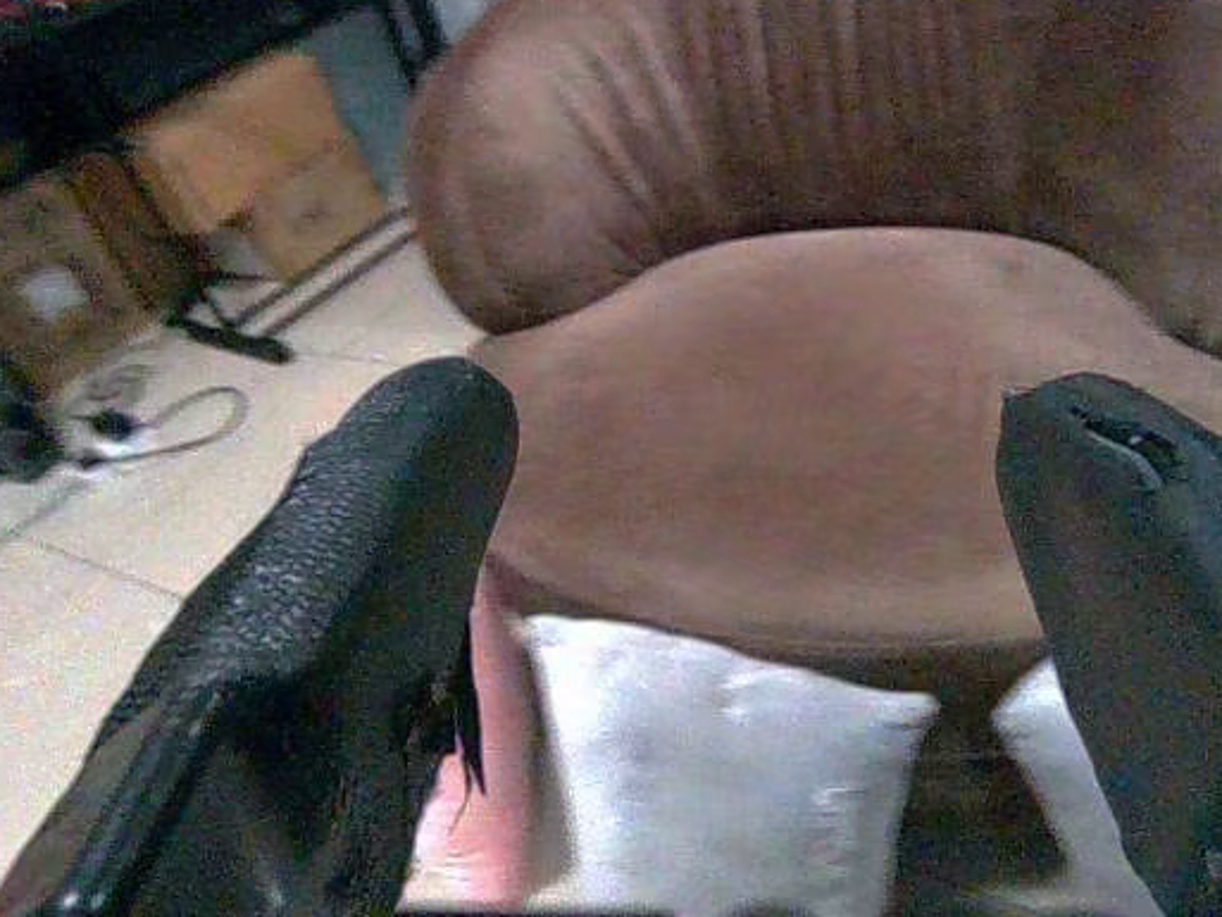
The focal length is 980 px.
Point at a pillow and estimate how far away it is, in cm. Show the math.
Position in the image: (734, 780)
Edge pixels: (556, 757), (901, 800)
Apparent size = sqrt((901 - 556)^2 + (800 - 757)^2) = 348 px
Actual size: about 21.7 cm
Depth = focal length * actual size / apparent size = 980 * 21.7 / 348 = 61.1 cm
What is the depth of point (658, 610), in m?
0.653
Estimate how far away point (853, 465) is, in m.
0.664
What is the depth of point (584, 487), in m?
0.734
